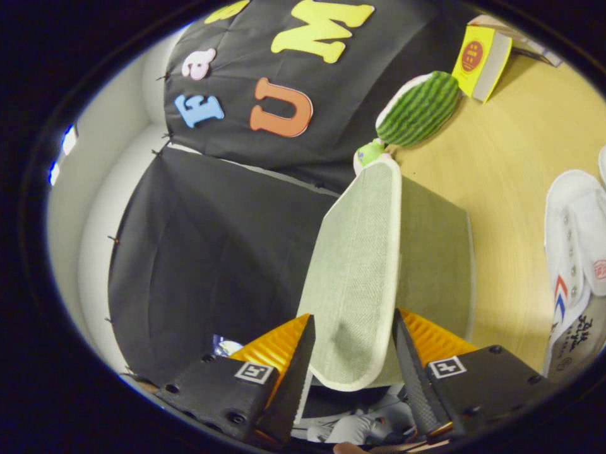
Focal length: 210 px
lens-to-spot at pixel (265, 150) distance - 107.4 cm
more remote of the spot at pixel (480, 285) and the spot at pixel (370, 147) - the spot at pixel (370, 147)
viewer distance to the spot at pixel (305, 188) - 112.7 cm
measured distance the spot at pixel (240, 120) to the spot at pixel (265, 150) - 25.2 cm
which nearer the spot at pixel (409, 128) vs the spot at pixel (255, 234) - the spot at pixel (409, 128)
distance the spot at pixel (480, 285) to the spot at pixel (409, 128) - 42.4 cm
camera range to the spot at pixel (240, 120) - 92.5 cm
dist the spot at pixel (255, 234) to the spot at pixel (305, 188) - 38.7 cm
